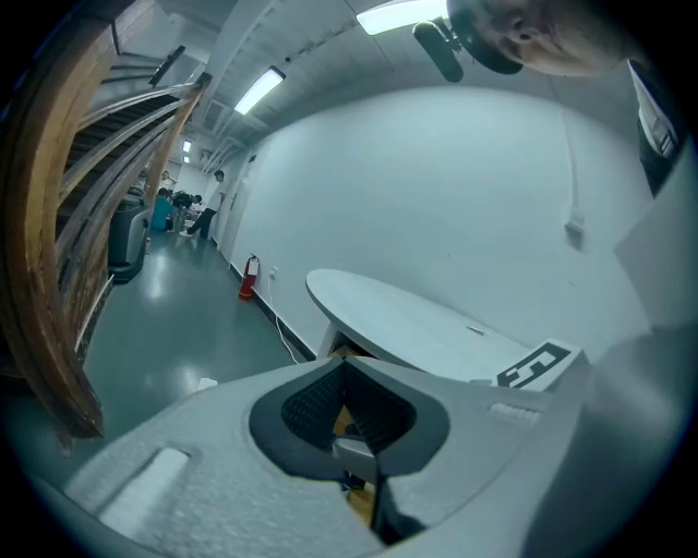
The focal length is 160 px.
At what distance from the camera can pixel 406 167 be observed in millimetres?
775

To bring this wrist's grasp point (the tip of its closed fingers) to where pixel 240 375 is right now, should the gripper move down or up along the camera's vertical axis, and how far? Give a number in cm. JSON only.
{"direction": "down", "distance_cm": 51.9}

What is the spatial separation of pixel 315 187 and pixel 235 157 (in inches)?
147.68

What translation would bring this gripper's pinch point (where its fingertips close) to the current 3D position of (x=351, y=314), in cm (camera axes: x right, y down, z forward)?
(-0.3, -0.2, 11.1)

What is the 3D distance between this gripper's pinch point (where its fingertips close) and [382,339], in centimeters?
7.6

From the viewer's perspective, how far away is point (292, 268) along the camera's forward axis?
123.0 cm

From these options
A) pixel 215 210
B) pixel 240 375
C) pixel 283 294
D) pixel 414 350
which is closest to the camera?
pixel 414 350

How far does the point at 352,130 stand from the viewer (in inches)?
39.95

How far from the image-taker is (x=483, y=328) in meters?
0.480

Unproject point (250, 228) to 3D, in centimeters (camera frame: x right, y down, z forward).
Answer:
(-118.0, -58.6, 178.7)

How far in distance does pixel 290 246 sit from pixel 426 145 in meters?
1.154

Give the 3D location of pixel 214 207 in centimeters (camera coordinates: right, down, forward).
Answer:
(-290.9, -150.8, 286.3)

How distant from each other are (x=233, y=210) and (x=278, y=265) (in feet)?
6.101

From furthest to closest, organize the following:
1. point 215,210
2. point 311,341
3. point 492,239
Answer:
point 215,210 → point 311,341 → point 492,239

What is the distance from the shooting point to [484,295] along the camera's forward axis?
557mm

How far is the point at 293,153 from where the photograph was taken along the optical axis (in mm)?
1427

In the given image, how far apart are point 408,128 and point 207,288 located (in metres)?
2.199

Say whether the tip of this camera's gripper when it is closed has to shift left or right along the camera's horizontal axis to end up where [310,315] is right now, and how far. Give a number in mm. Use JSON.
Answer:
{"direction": "left", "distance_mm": 265}

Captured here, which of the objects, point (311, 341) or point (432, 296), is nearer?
point (432, 296)

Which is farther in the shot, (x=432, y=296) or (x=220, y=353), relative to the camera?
(x=220, y=353)

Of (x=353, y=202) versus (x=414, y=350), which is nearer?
(x=414, y=350)

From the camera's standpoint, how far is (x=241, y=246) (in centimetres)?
189.2

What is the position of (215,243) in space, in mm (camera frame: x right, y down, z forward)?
(-2732, -684, 2839)

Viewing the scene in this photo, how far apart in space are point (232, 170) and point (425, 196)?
13.442ft

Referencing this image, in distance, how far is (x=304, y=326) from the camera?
111.8 cm

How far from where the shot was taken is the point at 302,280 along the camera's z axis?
3.795ft

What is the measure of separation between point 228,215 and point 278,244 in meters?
2.021
